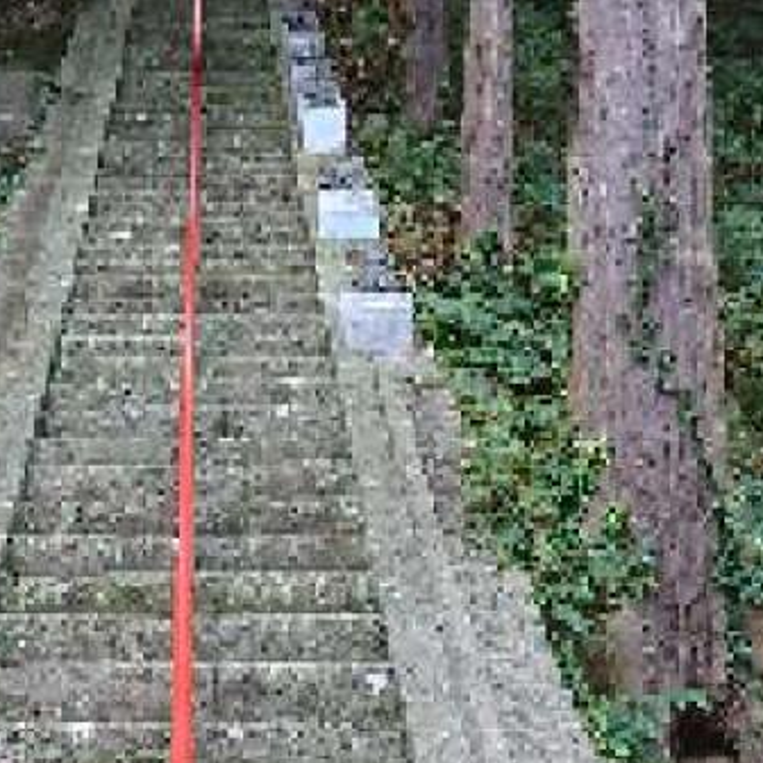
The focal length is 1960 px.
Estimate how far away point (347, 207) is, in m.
9.51
